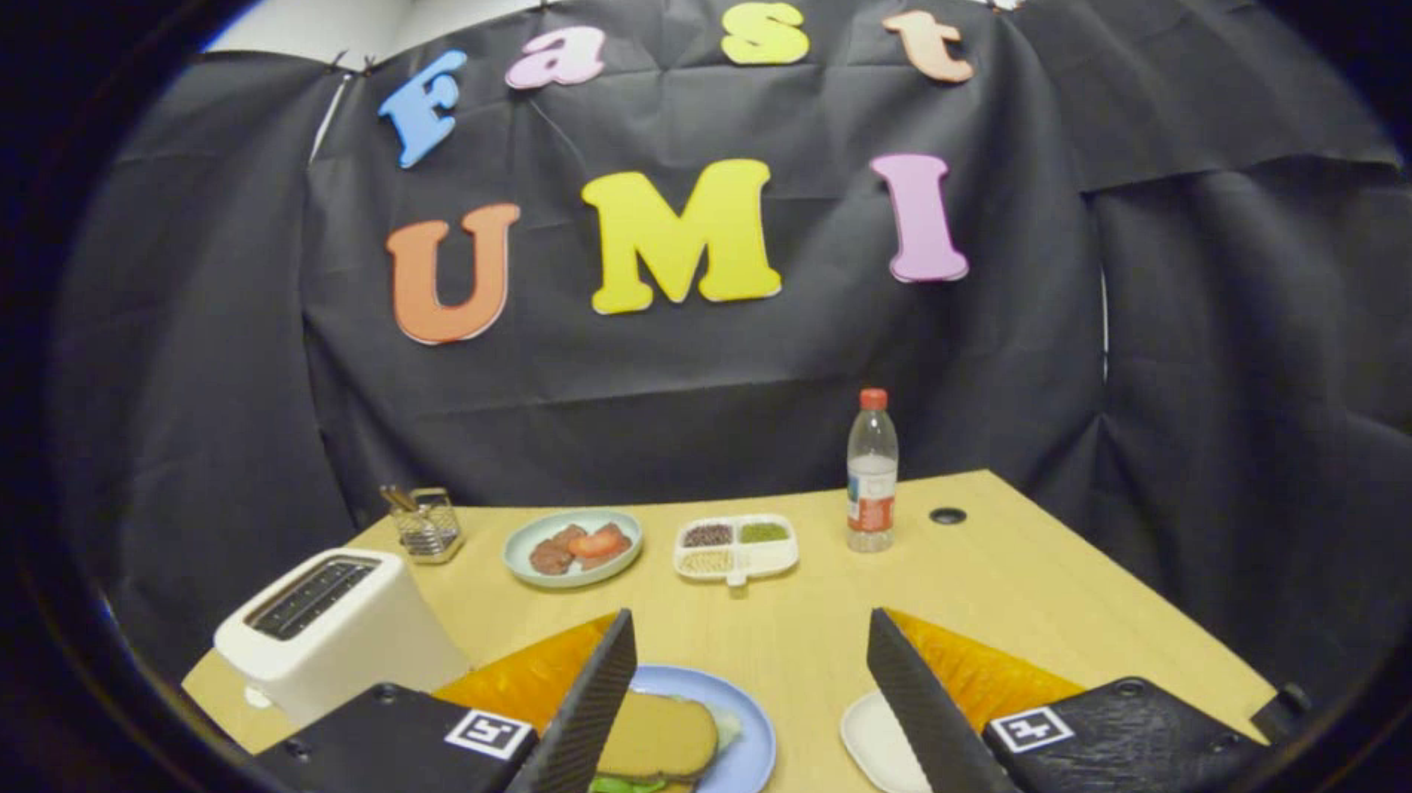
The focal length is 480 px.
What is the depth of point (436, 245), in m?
0.759
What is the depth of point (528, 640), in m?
0.404
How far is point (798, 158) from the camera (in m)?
0.823
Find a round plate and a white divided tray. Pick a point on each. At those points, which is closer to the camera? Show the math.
Round plate: pixel (590, 519), depth ≈ 69.3 cm
White divided tray: pixel (734, 563), depth ≈ 55.6 cm
Compare the depths: 55.6 < 69.3
Closer to the camera: white divided tray
